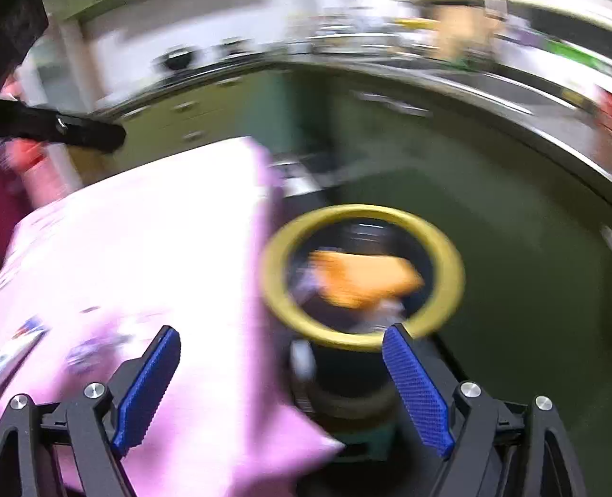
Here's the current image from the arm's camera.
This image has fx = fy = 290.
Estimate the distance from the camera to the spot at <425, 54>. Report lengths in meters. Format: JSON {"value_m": 1.00}
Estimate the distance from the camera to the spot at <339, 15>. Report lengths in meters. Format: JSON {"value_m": 1.51}
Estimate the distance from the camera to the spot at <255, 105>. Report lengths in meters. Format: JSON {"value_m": 1.76}
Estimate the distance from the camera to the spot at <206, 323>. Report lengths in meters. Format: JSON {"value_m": 0.25}
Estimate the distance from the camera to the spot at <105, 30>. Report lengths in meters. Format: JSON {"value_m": 1.37}
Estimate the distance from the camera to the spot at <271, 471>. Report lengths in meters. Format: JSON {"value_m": 0.17}
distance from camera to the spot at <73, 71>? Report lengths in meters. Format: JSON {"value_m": 1.22}
